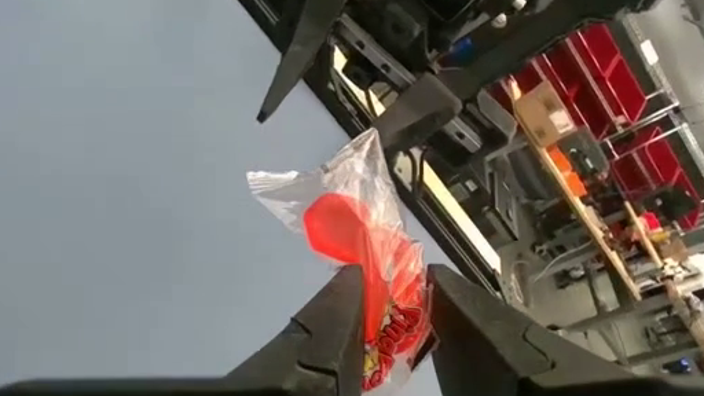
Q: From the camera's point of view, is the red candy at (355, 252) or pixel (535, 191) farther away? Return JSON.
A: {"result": "pixel (535, 191)"}
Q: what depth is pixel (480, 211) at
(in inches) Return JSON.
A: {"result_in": 91.4}
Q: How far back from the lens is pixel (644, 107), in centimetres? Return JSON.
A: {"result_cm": 398.9}
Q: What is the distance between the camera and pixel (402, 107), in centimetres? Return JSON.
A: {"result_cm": 24.5}
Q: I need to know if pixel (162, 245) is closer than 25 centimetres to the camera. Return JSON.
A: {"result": false}
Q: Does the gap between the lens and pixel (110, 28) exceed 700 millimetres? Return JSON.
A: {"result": false}
